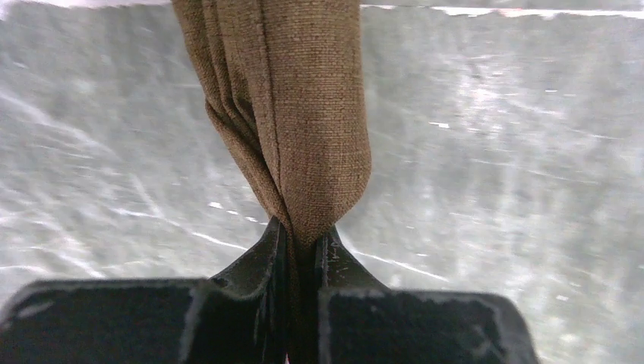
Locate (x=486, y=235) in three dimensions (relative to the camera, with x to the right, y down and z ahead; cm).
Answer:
(9.1, 2.8, 18.0)

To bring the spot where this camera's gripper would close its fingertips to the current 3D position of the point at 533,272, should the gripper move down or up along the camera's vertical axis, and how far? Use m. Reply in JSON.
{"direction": "down", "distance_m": 0.034}

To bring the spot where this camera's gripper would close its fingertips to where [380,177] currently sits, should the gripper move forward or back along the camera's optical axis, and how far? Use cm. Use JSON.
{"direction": "forward", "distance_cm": 2.1}

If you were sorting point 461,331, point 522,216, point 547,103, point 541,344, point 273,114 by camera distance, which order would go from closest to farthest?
point 461,331, point 273,114, point 547,103, point 522,216, point 541,344

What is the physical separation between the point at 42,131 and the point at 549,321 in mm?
313

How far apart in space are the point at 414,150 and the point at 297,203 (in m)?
0.08

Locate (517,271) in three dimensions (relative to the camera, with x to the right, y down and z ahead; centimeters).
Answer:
(11.3, 5.0, 18.7)

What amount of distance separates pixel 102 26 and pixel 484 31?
171 millimetres

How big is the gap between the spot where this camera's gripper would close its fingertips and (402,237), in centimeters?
6.3

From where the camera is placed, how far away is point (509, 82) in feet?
0.48

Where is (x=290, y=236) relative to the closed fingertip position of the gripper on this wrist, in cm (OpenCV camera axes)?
(-0.5, 0.1, -3.4)

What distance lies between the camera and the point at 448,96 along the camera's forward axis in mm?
152

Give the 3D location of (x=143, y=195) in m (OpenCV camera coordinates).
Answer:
(-0.100, 0.006, 0.185)

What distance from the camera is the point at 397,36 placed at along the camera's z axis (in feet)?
0.47

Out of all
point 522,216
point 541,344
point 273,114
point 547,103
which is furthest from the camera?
point 541,344

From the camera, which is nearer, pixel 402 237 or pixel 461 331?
pixel 461 331

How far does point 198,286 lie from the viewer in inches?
1.34

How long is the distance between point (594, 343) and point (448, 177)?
0.15 metres

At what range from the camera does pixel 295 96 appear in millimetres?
103

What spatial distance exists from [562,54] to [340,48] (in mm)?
107

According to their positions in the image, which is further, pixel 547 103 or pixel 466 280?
pixel 466 280

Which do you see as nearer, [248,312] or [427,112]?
[248,312]

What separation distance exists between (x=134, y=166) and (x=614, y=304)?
11.32 inches

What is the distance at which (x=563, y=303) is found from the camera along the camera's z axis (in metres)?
0.20

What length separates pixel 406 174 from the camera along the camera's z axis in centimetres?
16.8

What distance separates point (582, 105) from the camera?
149 mm

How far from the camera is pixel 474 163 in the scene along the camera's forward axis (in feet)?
0.54
